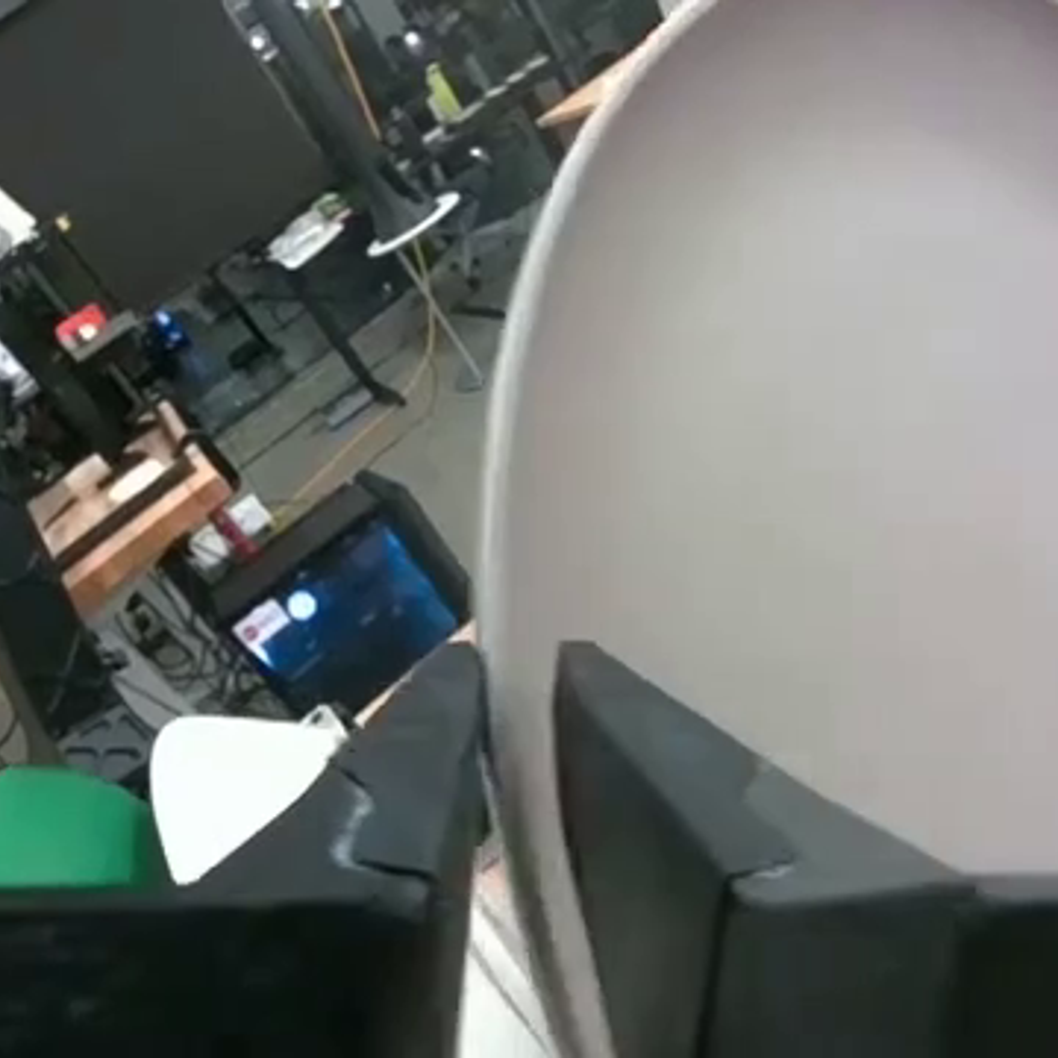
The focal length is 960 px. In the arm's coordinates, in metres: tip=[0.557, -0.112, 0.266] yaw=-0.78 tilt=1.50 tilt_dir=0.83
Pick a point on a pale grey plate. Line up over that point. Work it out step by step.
Pale grey plate: at (930, 474)
Spot straight below the gripper: (546, 681)
Offset right in the picture ≈ 0.060 m
Offset up in the picture ≈ 0.055 m
Picture right, in the arm's axes = (cos(yaw), sin(yaw)) = (cos(-0.78), sin(-0.78)) = (0.711, -0.703)
Picture up, in the arm's axes = (-sin(yaw), cos(yaw)) = (0.703, 0.711)
Move = offset right * picture right + offset up * picture up = 0.060 * (0.711, -0.703) + 0.055 * (0.703, 0.711) = (0.081, -0.003) m
Goal = tip + move = (0.557, -0.112) + (0.081, -0.003) = (0.638, -0.115) m
Distance to move = sqrt(0.081^2 + (-0.003)^2) = 0.081 m
Lined up already (within 0.02 m)? 0.081 >= 0.02, so no
